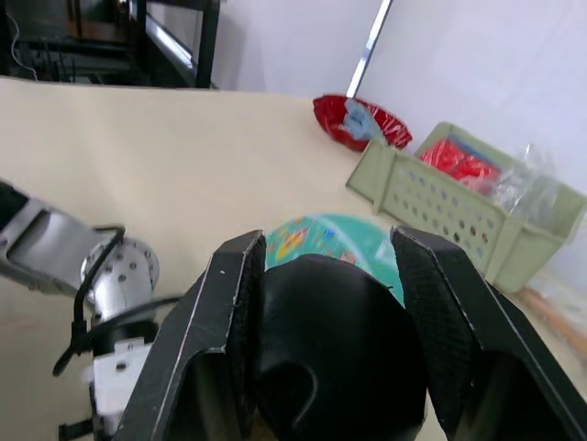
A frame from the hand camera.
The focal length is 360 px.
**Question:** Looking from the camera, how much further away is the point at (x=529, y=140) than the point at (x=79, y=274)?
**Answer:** Roughly 0.414 m.

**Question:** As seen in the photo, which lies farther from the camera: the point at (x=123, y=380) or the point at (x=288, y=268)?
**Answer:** The point at (x=123, y=380) is deeper.

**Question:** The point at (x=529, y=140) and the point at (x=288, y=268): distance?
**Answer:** Just about 0.782 m.

